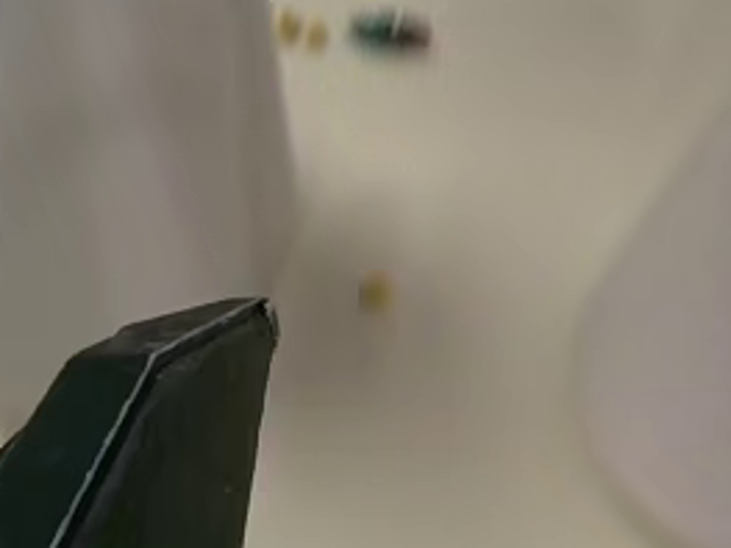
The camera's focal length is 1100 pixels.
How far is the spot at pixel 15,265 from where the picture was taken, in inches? Approximately 7.2 in.
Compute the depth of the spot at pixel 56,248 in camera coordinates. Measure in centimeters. Approximately 17.8 cm.
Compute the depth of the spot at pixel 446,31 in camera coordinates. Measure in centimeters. Approximately 31.4 cm.
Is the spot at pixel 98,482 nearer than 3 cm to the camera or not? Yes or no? No.
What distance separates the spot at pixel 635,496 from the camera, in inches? Approximately 8.7 in.
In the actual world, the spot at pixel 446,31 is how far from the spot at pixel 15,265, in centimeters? Approximately 16.7 cm.
